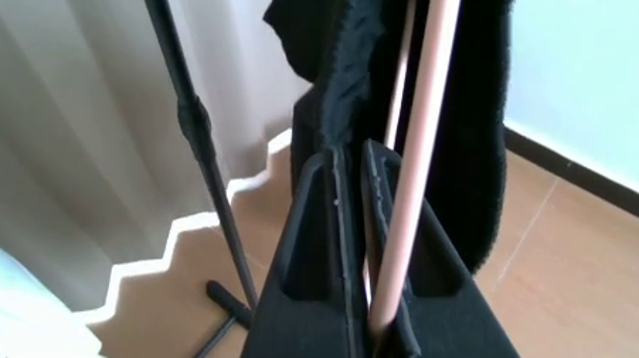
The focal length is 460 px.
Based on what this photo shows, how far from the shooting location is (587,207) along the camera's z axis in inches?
63.12

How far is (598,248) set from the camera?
4.911 ft

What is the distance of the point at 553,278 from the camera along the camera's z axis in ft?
4.705

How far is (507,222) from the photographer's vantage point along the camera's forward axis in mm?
1562

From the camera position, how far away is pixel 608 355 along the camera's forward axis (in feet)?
4.181

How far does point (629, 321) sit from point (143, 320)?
4.622ft

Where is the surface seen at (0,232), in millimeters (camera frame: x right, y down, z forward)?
(-627, 106, 885)

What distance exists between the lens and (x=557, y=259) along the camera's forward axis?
1.478 meters

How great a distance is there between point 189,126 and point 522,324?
47.46 inches

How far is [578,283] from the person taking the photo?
55.88 inches

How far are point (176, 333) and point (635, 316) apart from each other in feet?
4.374

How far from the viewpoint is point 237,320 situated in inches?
49.66

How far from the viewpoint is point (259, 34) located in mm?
1138

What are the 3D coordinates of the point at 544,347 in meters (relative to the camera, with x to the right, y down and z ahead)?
(0.640, 0.481, 1.295)

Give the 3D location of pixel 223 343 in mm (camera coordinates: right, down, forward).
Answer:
(-262, 446, 1232)
